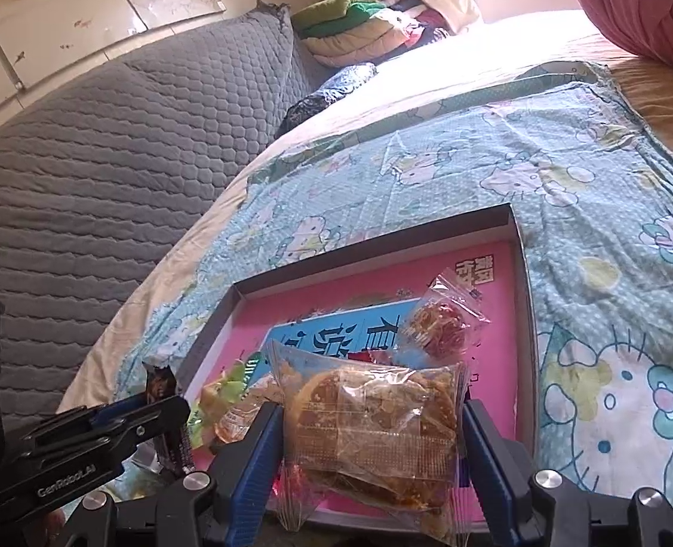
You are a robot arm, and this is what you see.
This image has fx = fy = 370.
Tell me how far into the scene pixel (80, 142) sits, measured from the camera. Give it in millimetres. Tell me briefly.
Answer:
Pixel (80, 142) appears at a camera distance of 695 mm.
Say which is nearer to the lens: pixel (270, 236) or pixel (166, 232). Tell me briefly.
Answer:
Comparing pixel (270, 236) with pixel (166, 232), the nearer to the camera is pixel (270, 236).
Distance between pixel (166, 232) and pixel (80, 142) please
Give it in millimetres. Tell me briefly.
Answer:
distance from pixel (166, 232) to pixel (80, 142) is roughly 338 mm
